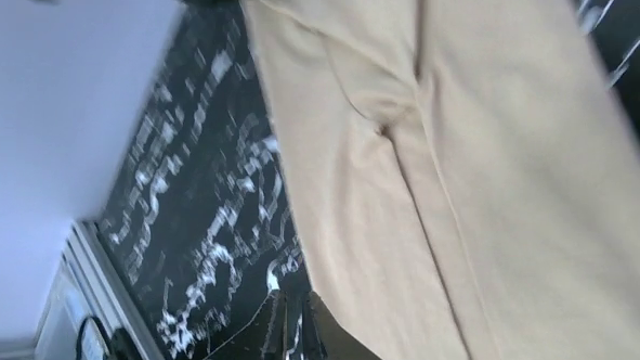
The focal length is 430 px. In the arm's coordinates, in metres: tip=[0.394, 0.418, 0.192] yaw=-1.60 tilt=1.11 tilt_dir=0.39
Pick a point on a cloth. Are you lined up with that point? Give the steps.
Cloth: pixel (460, 158)
Spot straight below the gripper: (459, 289)
Gap right in the image ≈ 0.005 m
Gap up in the image ≈ 0.086 m
Image right, in the arm's axes = (cos(yaw), sin(yaw)) = (cos(-1.60), sin(-1.60)) = (-0.029, -1.000)
Image up, in the arm's axes = (-sin(yaw), cos(yaw)) = (1.000, -0.029)
Move = gap right * image right + gap up * image up = 0.005 * (-0.029, -1.000) + 0.086 * (1.000, -0.029) = (0.086, -0.007) m
Target = tip + move = (0.394, 0.418) + (0.086, -0.007) = (0.480, 0.411) m
Distance to move = sqrt(0.086^2 + (-0.007)^2) = 0.086 m
Lined up (within 0.02 m)? 0.086 >= 0.02, so no
